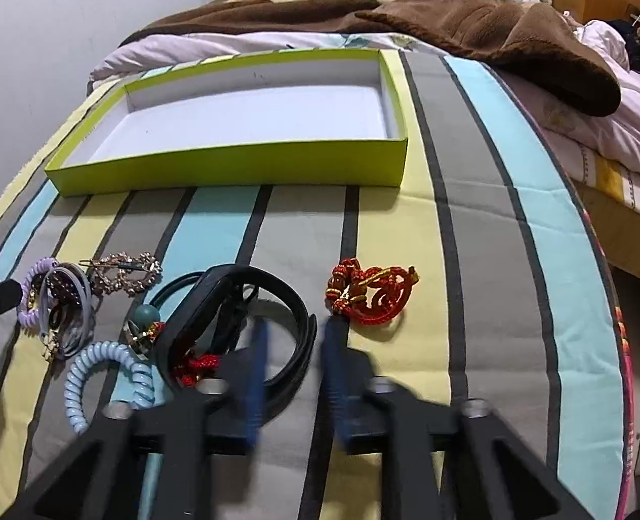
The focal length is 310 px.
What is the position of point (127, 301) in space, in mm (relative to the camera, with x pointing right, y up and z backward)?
(-102, -23, -143)

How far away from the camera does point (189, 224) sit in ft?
0.562

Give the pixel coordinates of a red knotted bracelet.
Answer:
(371, 294)

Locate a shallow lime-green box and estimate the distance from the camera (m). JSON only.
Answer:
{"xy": [245, 162], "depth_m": 0.167}

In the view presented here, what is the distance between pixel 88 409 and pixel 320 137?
220 mm

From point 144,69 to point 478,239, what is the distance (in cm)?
73.9

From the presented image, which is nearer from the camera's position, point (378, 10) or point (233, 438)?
point (233, 438)

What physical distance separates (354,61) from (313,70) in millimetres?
40

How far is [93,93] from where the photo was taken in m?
0.342

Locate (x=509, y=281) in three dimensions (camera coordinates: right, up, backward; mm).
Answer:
(95, -12, -135)

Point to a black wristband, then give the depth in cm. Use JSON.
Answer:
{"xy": [294, 305], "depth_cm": 12.8}

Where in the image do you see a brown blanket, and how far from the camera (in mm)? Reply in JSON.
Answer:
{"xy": [473, 15], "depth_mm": 400}

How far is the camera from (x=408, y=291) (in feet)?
0.388

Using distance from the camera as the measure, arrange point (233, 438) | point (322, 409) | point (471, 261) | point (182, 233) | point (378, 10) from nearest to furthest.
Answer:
point (233, 438) → point (322, 409) → point (471, 261) → point (182, 233) → point (378, 10)

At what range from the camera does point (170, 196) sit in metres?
0.187

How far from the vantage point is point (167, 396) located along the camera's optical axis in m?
0.114

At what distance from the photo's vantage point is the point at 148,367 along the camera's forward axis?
11.7cm

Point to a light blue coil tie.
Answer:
(93,375)

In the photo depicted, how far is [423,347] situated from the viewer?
0.404 feet

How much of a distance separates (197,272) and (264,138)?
113 millimetres

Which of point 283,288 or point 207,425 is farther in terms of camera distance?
point 283,288

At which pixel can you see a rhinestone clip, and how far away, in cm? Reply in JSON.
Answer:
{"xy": [128, 271], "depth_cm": 15.3}

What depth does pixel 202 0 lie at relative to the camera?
1313 millimetres
